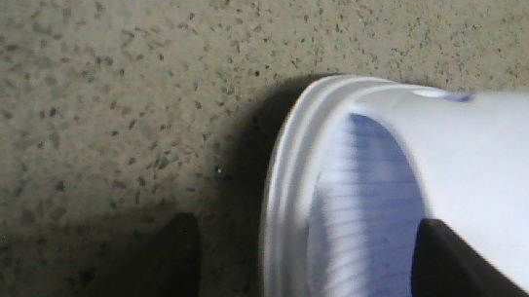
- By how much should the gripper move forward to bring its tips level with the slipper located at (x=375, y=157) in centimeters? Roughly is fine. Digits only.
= 4
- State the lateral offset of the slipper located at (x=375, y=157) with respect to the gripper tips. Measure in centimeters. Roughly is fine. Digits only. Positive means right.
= +2
